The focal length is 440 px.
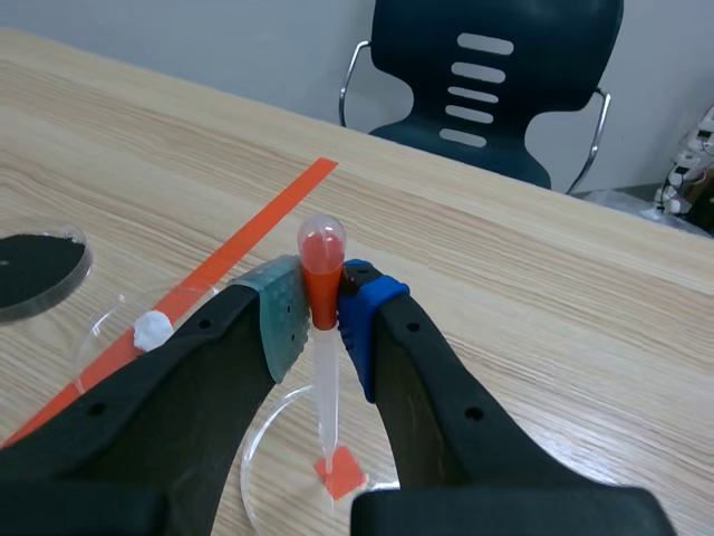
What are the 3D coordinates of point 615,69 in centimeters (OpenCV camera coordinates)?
(72.3, -56.4, 123.9)

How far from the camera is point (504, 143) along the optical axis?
97.9cm

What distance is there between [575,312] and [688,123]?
1.512 meters

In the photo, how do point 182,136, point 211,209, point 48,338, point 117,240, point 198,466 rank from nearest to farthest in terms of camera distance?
1. point 198,466
2. point 48,338
3. point 117,240
4. point 211,209
5. point 182,136

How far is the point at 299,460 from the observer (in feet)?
0.706

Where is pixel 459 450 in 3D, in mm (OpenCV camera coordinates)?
(12, 24, 56)

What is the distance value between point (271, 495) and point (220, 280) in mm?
144

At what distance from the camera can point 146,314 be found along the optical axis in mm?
253

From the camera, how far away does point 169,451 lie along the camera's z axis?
2.56 inches

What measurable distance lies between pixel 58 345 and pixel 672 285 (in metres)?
0.412

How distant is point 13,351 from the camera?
248mm

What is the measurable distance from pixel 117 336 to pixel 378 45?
2.647 feet

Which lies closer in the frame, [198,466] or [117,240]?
[198,466]

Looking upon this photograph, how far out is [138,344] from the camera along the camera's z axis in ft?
0.804

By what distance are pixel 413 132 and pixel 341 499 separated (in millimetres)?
923

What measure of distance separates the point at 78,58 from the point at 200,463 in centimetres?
62.7

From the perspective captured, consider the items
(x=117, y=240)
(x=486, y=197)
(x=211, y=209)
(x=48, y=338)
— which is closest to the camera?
(x=48, y=338)

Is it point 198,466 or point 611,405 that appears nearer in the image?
point 198,466

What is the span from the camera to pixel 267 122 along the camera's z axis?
44.8 cm

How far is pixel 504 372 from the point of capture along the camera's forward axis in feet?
0.847

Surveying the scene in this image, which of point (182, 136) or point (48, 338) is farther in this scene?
point (182, 136)

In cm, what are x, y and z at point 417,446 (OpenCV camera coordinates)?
(0.9, 3.0, 7.1)

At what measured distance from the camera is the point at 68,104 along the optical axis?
0.452 metres
